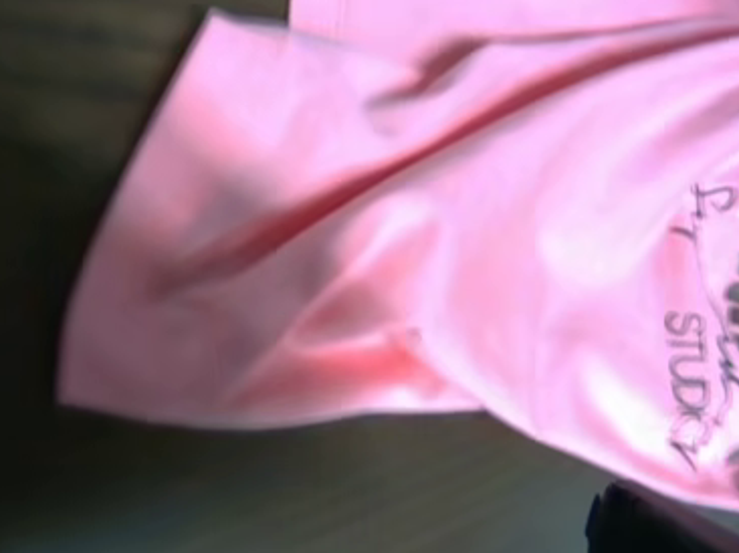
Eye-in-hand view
**Question:** I need to know whether the pink cloth at 515,194 is less than 280 millimeters from the hand's fingertips.
**Answer:** yes

